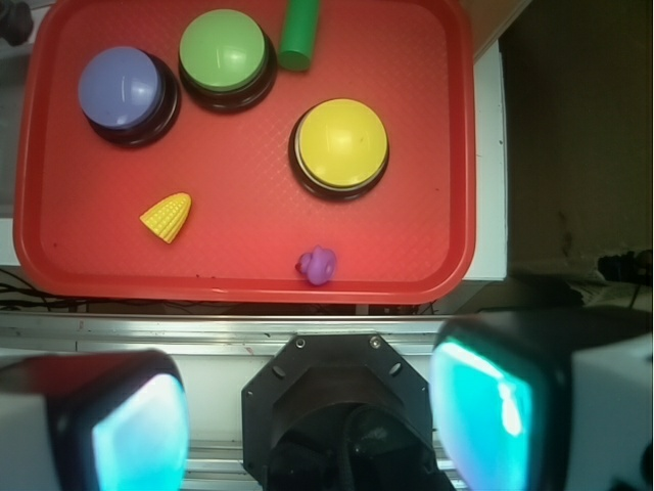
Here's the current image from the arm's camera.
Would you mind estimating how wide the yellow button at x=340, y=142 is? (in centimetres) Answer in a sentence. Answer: The estimated width of the yellow button at x=340, y=142 is 7.1 cm.
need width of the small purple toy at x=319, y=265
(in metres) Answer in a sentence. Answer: From the image, the width of the small purple toy at x=319, y=265 is estimated at 0.031 m.
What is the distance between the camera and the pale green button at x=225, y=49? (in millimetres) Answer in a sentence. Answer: From the lens, the pale green button at x=225, y=49 is about 261 mm away.
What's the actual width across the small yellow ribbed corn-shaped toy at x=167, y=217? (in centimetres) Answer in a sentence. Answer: A grasp on the small yellow ribbed corn-shaped toy at x=167, y=217 requires a jaw opening of about 2.7 cm.
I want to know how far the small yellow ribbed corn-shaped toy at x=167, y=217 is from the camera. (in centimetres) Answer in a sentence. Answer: Along the camera's viewing axis, the small yellow ribbed corn-shaped toy at x=167, y=217 is 26.8 cm out.
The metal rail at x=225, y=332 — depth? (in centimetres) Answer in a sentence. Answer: Seen from the camera, the metal rail at x=225, y=332 lies at a depth of 28.3 cm.
